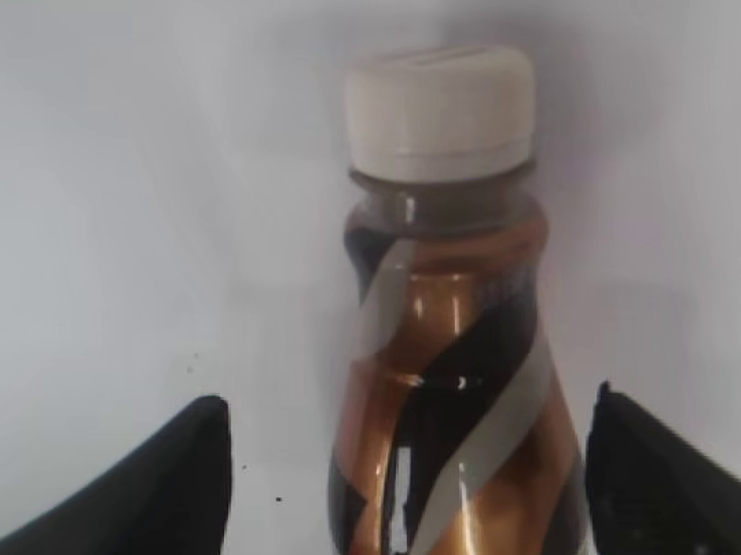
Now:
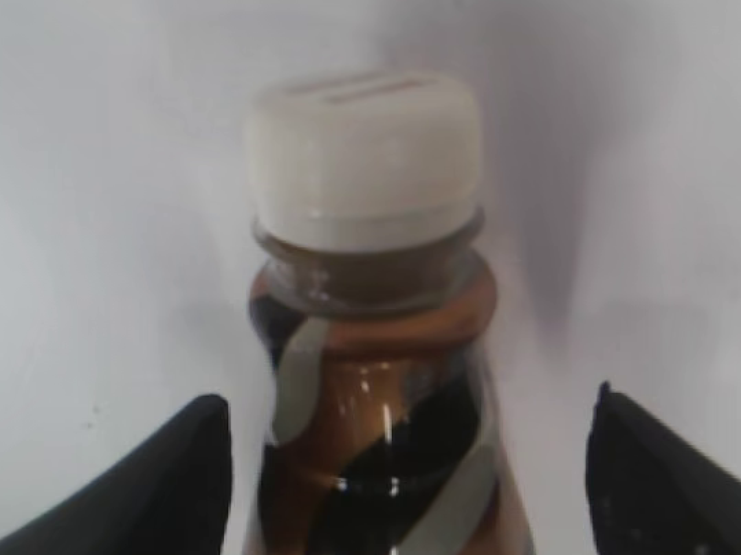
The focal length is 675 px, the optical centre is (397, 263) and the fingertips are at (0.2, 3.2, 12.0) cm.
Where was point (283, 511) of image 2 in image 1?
[371, 412]
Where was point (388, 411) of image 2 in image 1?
[460, 319]
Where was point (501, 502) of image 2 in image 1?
[552, 409]
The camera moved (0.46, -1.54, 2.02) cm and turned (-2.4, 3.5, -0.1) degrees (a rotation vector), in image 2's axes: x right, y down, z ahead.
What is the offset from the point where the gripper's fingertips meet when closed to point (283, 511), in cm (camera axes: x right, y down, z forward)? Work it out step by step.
Same point in image 1: (371, 412)
Lens distortion: small
With the camera's turn undone = (371, 412) rotated by (2.4, -3.5, 0.1) degrees = (330, 383)
Disparity in y = 383 - 511 = -128 px
Pixels from centre = 383 - 263 = 120 px
Depth = (focal length · move down - pixels from centre · move ahead) / disparity = (675 · (-1.54) - 120 · 2.02) / (-128) = (-1039.5 - 242.4) / (-128) = -1281.9 / (-128) = 10.0 cm
Right of the camera = (x - centre x) · depth / focal length = (283 - 397) · 10.0 / 675 = -1.7 cm
Down from the camera = (y - centre y) · depth / focal length = (511 - 263) · 10.0 / 675 = 3.7 cm
From the fingertips = (right, down, depth) - fingertips = (-1.7, 3.7, 10.0) - (0.2, 3.2, 12.0) = (-1.9, 0.5, -2.0) cm
Between the fingers? yes
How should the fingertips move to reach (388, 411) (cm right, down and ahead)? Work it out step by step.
Same point in image 1: (460, 319)
Lens distortion: small
With the camera's turn undone = (460, 319) rotated by (2.4, -3.5, 0.1) degrees = (418, 291)
Disparity in y = 291 - 411 = -120 px
Pixels from centre = 291 - 263 = 28 px
Depth = (focal length · move down - pixels from centre · move ahead) / disparity = (675 · (-1.54) - 28 · 2.02) / (-120) = (-1039.5 - 56.56) / (-120) = -1096.06 / (-120) = 9.1 cm
Right of the camera = (x - centre x) · depth / focal length = (388 - 397) · 9.1 / 675 = -0.1 cm
Down from the camera = (y - centre y) · depth / focal length = (411 - 263) · 9.1 / 675 = 2.0 cm
From the fingertips = (right, down, depth) - fingertips = (-0.1, 2.0, 9.1) - (0.2, 3.2, 12.0) = (-0.3, -1.2, -2.9) cm
Between the fingers? no
